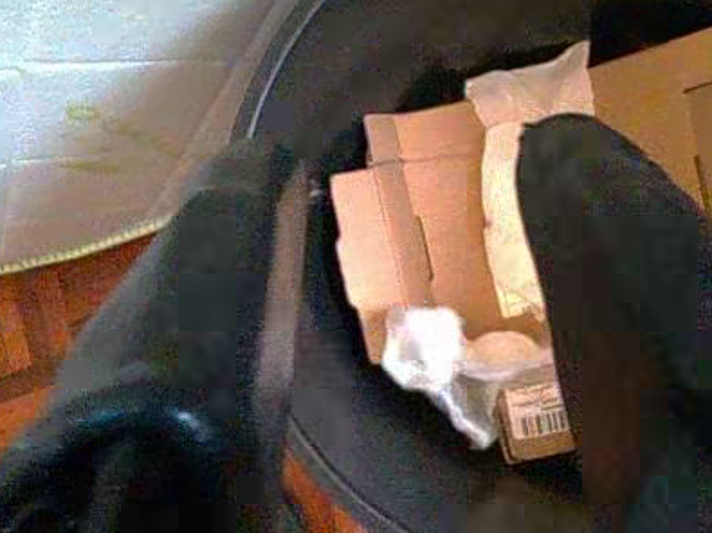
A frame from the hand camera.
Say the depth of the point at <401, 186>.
41.0 cm
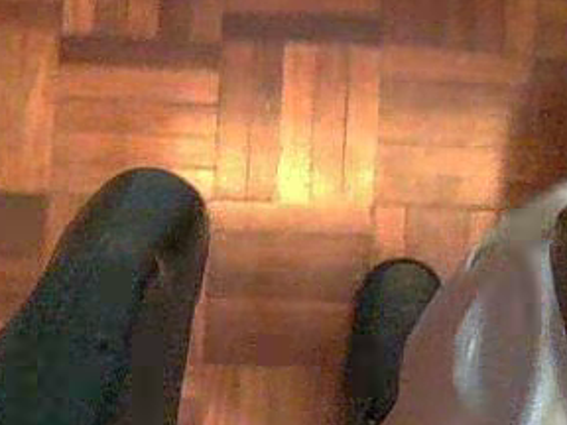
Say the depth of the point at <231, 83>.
61.4 cm
